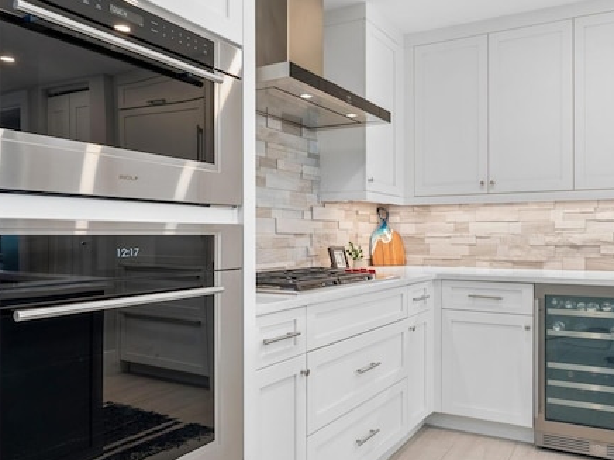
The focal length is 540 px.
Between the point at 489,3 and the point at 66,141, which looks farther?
the point at 489,3

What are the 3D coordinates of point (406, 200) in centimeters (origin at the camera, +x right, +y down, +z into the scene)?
(65, -19, 348)

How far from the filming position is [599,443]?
255 cm

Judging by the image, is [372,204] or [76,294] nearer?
[76,294]

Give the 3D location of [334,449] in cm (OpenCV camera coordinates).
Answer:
(11, 87, 213)

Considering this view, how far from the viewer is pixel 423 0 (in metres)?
2.97

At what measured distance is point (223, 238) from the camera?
4.75 feet

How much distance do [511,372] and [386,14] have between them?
85.5 inches

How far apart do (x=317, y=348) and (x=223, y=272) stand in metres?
0.70

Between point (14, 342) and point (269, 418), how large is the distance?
951mm

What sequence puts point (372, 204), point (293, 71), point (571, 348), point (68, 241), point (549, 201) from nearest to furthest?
point (68, 241)
point (293, 71)
point (571, 348)
point (549, 201)
point (372, 204)

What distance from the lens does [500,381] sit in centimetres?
281

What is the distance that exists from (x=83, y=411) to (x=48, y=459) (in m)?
0.10

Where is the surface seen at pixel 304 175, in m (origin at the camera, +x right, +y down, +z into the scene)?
(-0.01, -0.31, 3.08)

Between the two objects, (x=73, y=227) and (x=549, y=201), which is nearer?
(x=73, y=227)

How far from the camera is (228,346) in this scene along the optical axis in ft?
4.84

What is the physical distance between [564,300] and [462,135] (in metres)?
1.19

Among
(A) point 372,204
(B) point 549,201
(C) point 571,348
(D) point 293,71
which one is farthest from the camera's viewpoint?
(A) point 372,204

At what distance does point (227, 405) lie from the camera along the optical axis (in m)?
1.47

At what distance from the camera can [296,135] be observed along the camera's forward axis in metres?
3.02

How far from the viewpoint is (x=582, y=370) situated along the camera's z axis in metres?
2.64

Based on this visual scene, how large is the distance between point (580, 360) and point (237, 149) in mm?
2160

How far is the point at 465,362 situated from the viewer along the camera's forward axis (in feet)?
9.60
